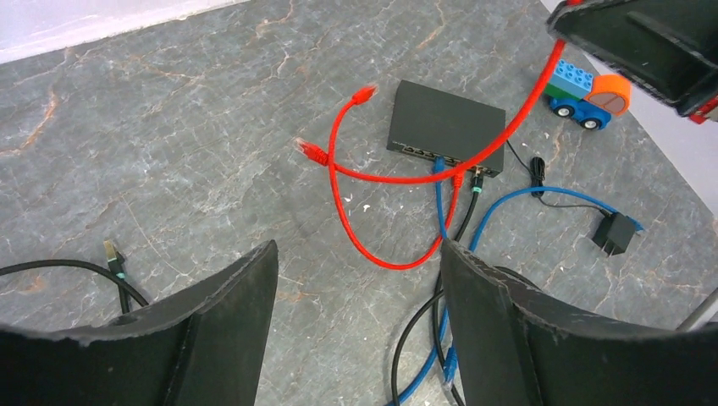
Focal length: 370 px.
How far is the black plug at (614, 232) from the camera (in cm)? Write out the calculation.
True size ≈ 5.8 cm
Edge pixels: (605, 251), (624, 215)
Size in pixels = √((624 − 605)² + (251 − 215)²) = 41 px
Depth = focal length × true size ÷ size in pixels = 370 × 5.8 ÷ 41 = 52.3 cm
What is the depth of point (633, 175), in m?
0.57
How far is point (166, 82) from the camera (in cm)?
45.8
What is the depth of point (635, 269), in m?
0.52
